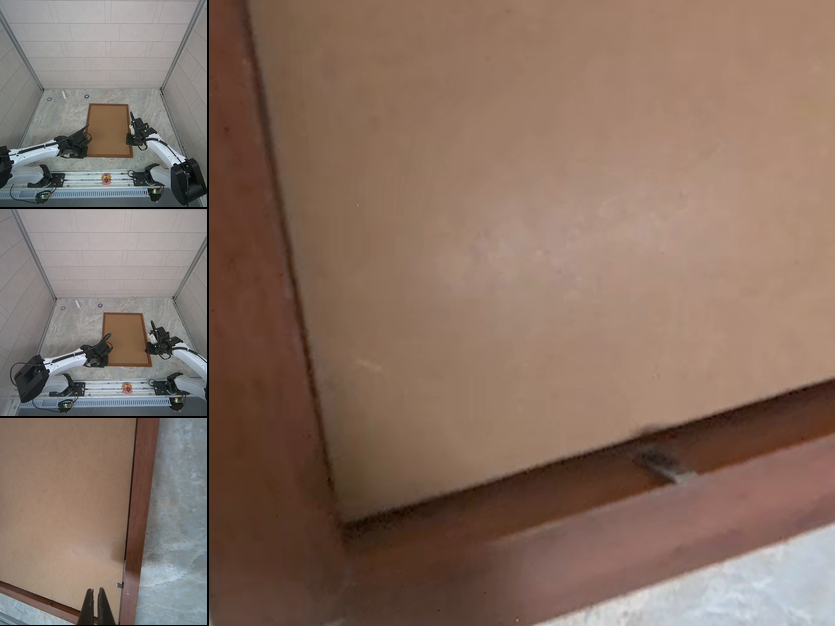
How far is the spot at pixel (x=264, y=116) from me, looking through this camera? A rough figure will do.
Around 8 cm
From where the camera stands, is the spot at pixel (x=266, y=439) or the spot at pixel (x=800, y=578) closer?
The spot at pixel (x=266, y=439)
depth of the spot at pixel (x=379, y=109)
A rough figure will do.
Around 9 cm
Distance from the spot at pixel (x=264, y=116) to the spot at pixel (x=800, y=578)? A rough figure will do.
Around 12 cm
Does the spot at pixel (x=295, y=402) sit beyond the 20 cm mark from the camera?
No
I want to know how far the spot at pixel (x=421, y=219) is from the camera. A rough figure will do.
Around 9 cm
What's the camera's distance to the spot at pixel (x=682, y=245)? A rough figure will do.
Around 10 cm
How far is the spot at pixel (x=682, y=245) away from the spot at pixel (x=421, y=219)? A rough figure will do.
Around 3 cm
